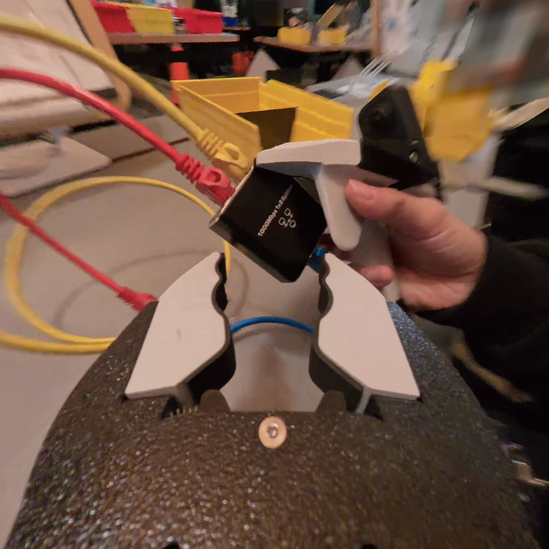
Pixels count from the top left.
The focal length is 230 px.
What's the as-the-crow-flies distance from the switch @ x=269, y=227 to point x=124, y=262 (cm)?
22.5
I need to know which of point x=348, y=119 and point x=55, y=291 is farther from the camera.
point x=348, y=119
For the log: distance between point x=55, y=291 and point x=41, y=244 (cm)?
8.7
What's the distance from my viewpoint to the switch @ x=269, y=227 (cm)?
12.3
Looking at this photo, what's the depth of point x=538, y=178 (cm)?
77.0
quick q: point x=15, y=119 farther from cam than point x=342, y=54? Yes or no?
no
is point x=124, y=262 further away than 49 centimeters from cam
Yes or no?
no
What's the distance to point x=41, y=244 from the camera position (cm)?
27.5
